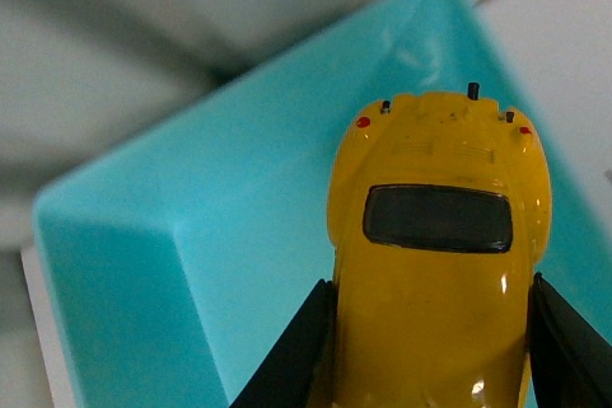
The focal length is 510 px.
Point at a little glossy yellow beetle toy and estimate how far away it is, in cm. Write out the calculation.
Position in the image: (439, 202)
Edge pixels: (333, 279), (532, 280)
Apparent span = sqrt((532 - 333)^2 + (280 - 279)^2) = 199 px
Real span: about 3.5 cm
Distance = focal length * real span / apparent span = 510 * 3.5 / 199 = 9.0 cm
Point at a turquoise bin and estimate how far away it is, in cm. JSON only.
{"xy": [185, 247], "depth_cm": 33.8}
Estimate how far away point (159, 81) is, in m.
0.23
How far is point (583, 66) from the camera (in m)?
0.31
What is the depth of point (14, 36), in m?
0.17
